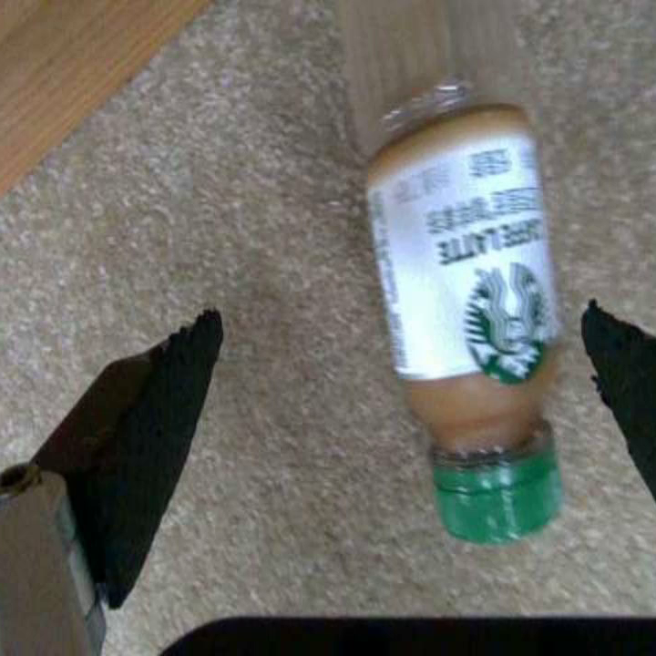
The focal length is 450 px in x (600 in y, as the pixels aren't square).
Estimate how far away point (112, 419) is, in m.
0.084
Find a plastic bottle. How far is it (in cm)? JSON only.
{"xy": [445, 135], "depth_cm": 12.3}
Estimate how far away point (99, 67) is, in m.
0.165
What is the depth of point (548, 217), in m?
0.168
